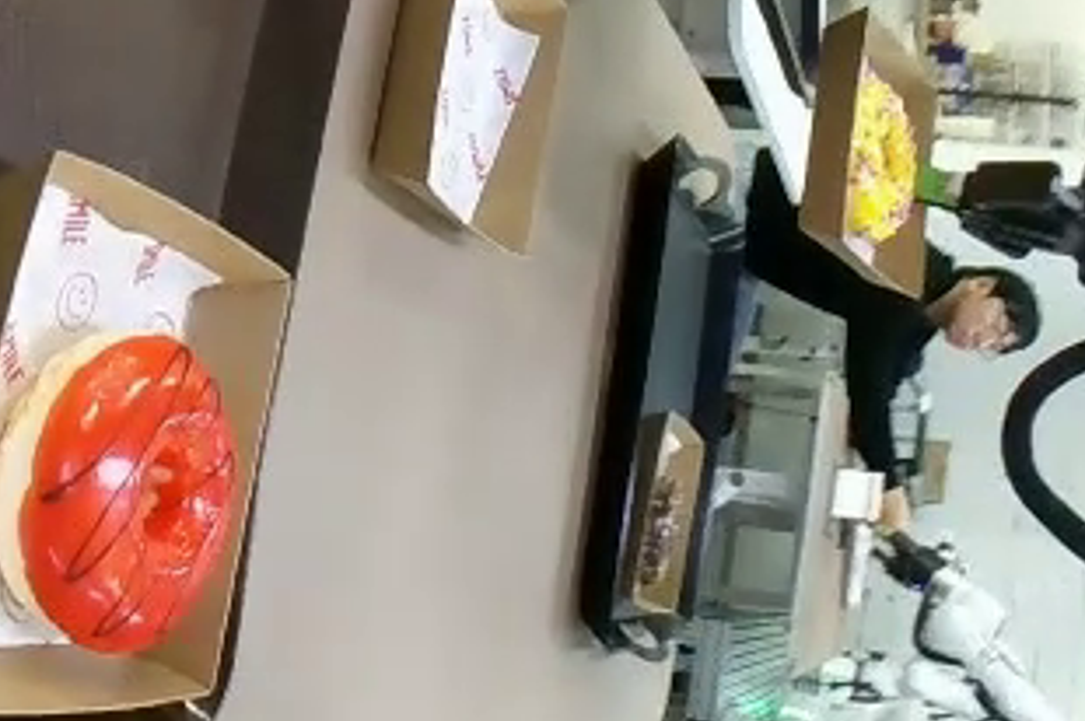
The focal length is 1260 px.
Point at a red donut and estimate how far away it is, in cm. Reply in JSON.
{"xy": [113, 456], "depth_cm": 33.8}
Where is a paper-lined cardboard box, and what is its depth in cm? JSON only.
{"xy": [862, 43], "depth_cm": 65.5}
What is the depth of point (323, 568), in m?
0.544
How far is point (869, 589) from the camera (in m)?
3.127
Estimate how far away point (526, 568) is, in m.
0.785
